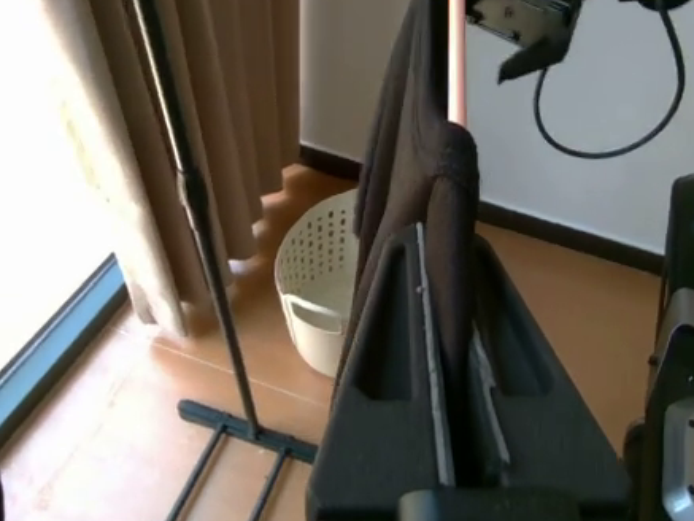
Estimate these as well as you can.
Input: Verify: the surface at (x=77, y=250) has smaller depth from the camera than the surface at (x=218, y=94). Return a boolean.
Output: false
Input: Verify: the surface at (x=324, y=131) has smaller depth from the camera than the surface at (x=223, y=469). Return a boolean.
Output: false
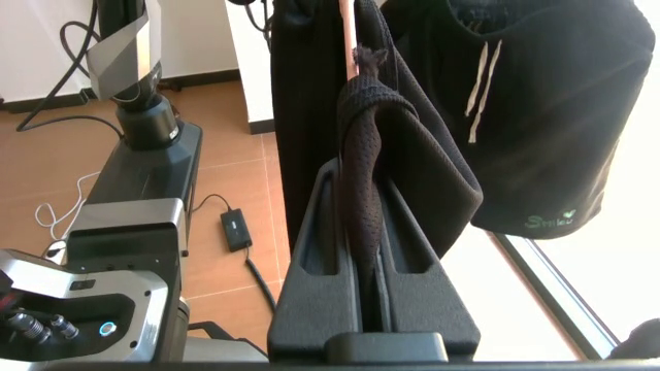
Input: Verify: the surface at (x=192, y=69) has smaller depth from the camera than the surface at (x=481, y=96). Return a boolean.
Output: false
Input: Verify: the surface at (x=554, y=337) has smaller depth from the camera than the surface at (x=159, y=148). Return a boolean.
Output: false
